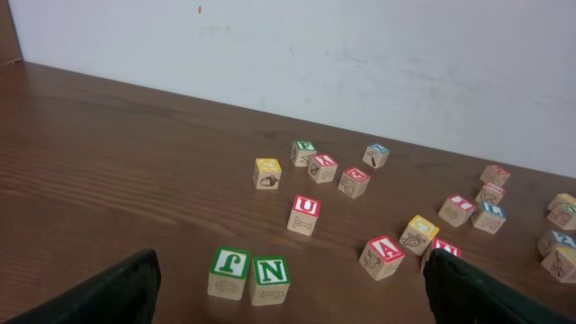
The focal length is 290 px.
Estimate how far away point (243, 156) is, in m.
0.45
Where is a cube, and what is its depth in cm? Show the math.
Location: (382, 255)
Opposite edges: (367, 243), (394, 271)
Size in the image = sqrt((394 - 367)**2 + (271 - 243)**2) = 39 px
True size ~ 4.1 cm
Depth = focal length * true size / size in the image = 290 * 4.1 / 39 = 30.5 cm
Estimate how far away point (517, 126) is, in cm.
59.4
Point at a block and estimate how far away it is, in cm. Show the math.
Location: (230, 265)
Opposite edges: (222, 297), (234, 249)
Size in the image = sqrt((234 - 222)**2 + (297 - 249)**2) = 49 px
True size ~ 4.1 cm
Depth = focal length * true size / size in the image = 290 * 4.1 / 49 = 24.3 cm
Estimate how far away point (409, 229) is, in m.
0.34
